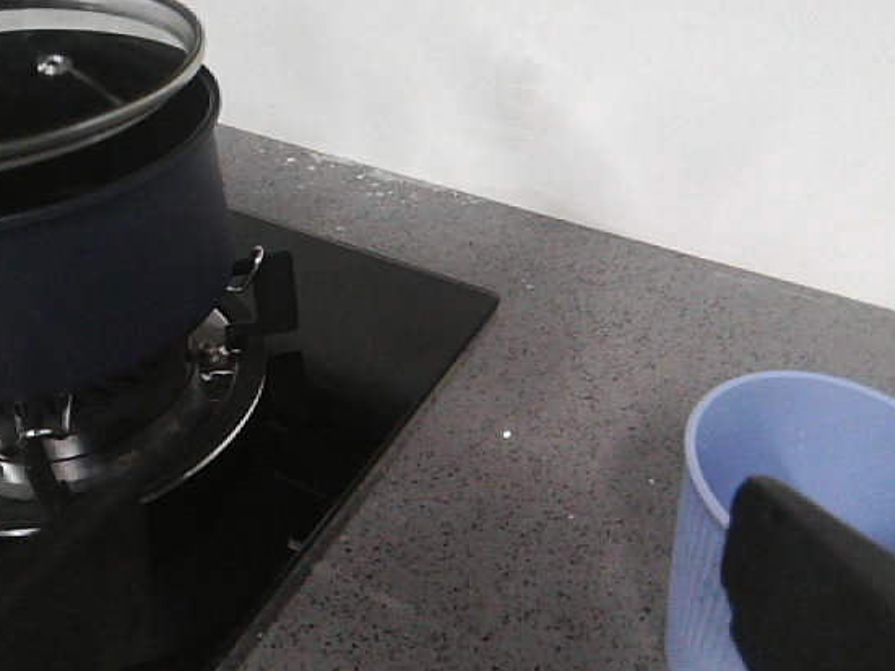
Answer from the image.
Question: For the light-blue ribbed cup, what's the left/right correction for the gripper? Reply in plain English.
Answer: Something like 0.126 m to the right.

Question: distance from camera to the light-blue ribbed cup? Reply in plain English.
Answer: About 0.257 m.

